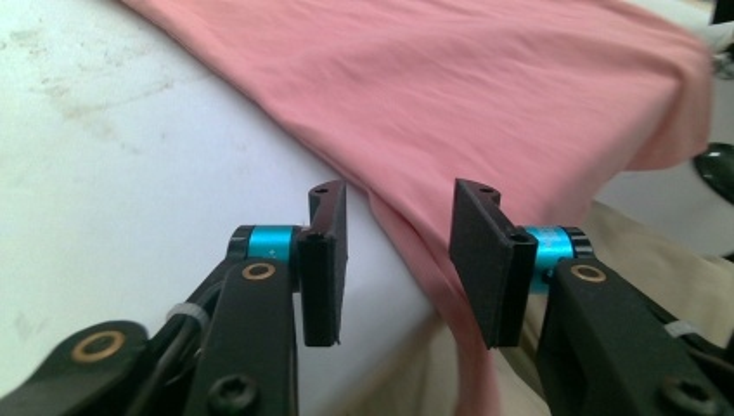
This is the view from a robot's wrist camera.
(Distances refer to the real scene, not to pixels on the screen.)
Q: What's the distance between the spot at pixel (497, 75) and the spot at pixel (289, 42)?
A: 4.3 inches.
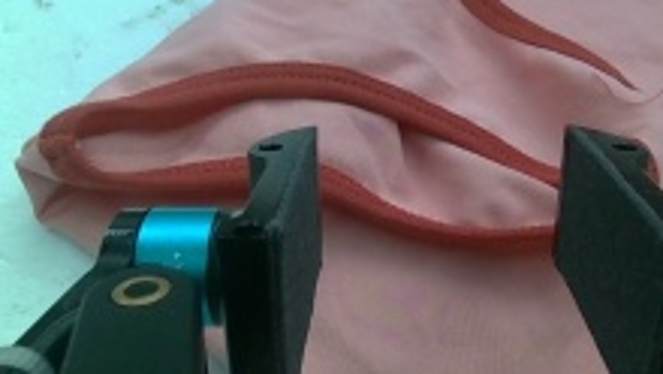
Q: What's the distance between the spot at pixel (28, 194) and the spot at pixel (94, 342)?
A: 4.5 inches.
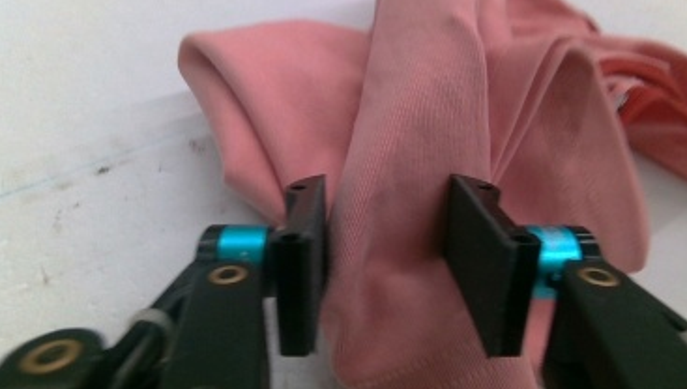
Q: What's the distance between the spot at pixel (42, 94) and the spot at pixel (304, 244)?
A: 5.8 inches.
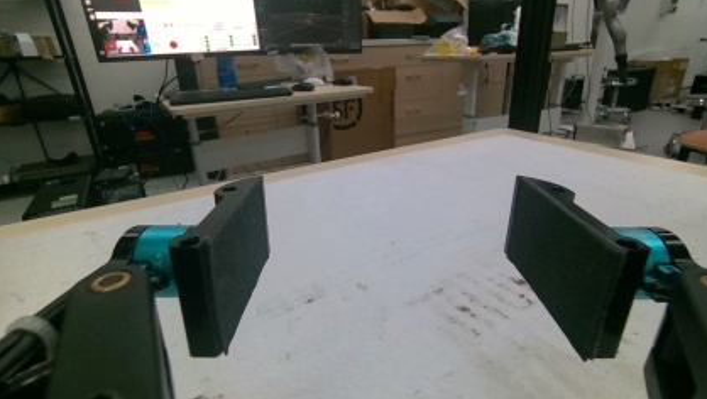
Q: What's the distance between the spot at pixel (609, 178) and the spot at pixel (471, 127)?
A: 70.3 inches.
